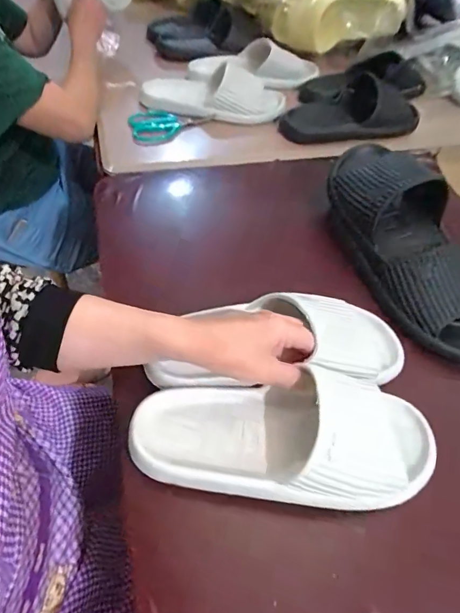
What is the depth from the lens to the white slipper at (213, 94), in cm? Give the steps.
Opposite edges: (142, 84), (285, 107)
True span parallel to the image plane ≈ 26.5 cm
Apparent span = √((285 − 142)² + (107 − 84)²) = 145 px
Focal length ≈ 400 px
Distance = focal length × true span ÷ apparent span = 400 × 26.5 ÷ 145 = 73.1 cm
